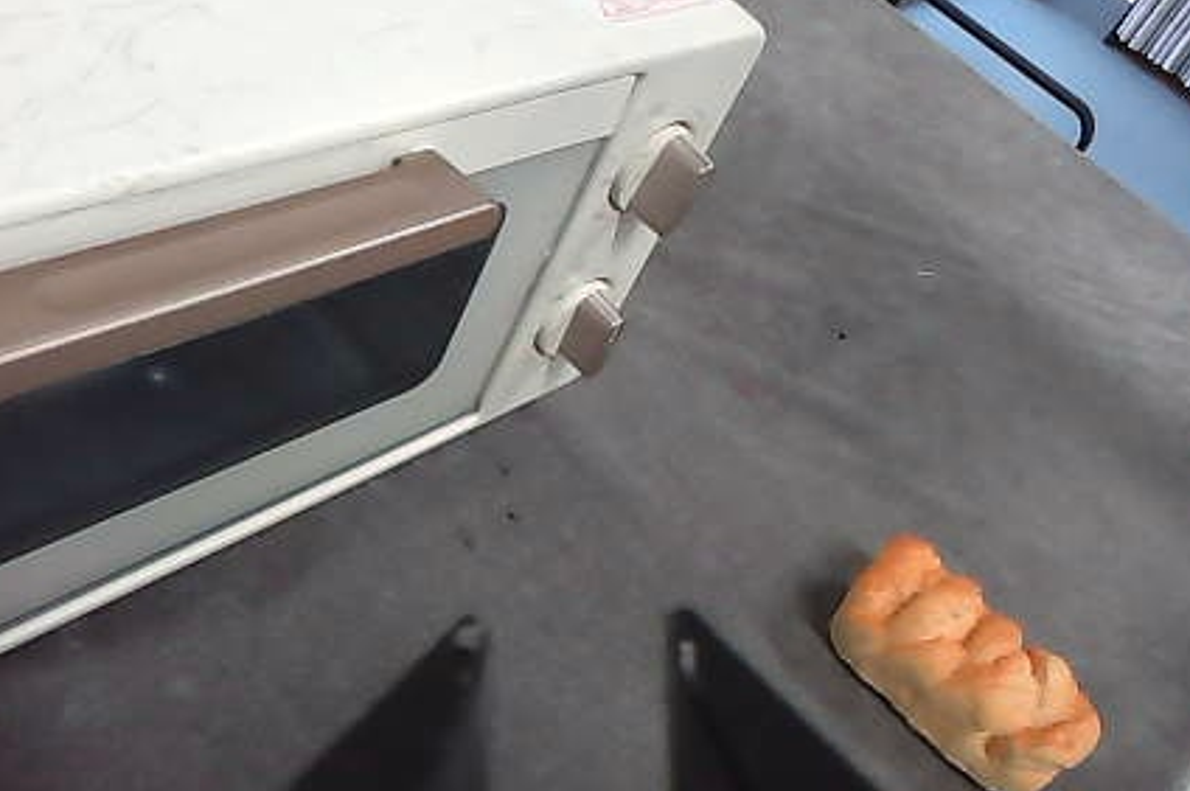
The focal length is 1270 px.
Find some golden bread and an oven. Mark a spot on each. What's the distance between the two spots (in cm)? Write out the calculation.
Golden bread: at (964, 663), depth ≈ 48.5 cm
Oven: at (82, 37), depth ≈ 28.7 cm
Difference in the image plane ≈ 32.0 cm
Depth difference = 48.5 - 28.7 = 19.8 cm
Total distance = √(difference in the image plane² + depth difference²) = √(32.0² + 19.8²) = 37.6 cm
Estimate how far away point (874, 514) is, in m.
0.594
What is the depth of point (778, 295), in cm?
68.6
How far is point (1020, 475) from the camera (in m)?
0.655
